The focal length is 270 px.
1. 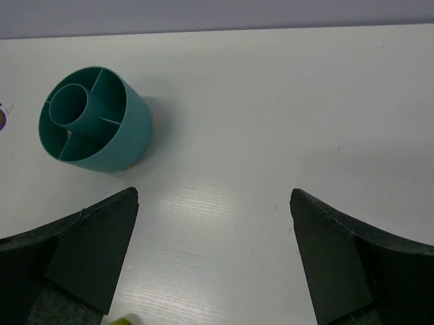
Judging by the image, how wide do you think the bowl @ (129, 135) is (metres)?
0.16 m

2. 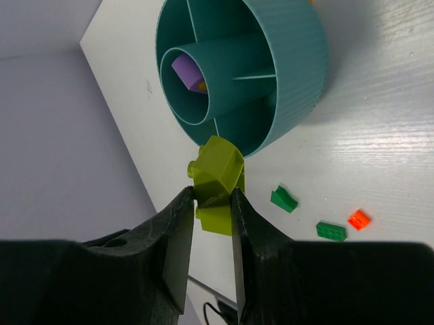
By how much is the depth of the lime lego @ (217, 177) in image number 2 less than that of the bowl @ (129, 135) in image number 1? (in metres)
0.24 m

